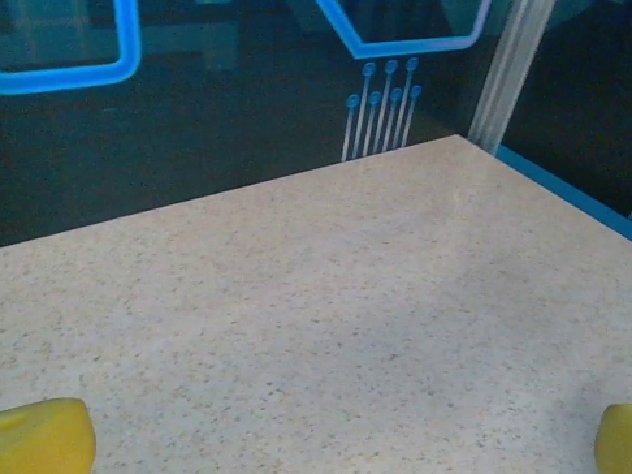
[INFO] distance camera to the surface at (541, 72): 726 millimeters.
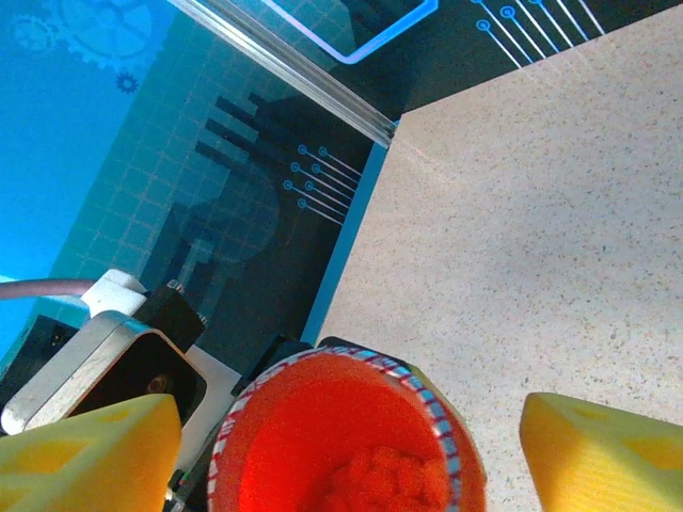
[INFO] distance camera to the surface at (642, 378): 318 millimeters.
